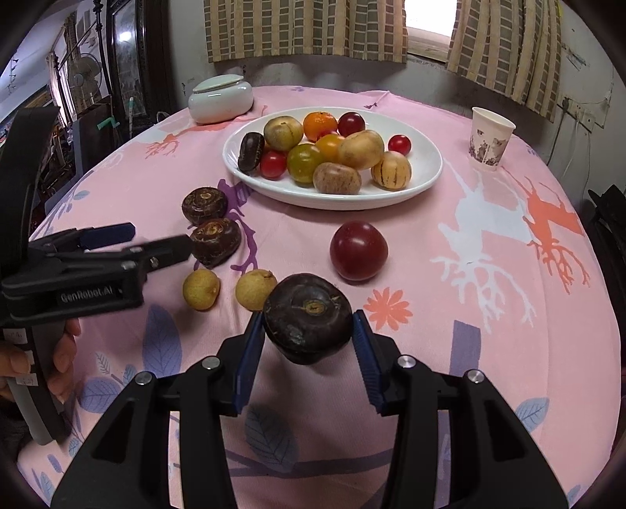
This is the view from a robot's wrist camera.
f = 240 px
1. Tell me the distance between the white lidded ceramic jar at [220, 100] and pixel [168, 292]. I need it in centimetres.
Straight line: 38.0 centimetres.
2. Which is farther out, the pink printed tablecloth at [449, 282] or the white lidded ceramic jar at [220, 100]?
Looks like the white lidded ceramic jar.
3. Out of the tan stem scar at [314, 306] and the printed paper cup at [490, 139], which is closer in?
Looks like the tan stem scar.
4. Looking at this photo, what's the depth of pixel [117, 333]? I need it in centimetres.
It's 13.9 centimetres away.
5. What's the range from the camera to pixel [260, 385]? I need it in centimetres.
12.3 centimetres, roughly.
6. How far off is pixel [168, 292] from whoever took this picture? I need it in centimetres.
I'd say 16.4 centimetres.
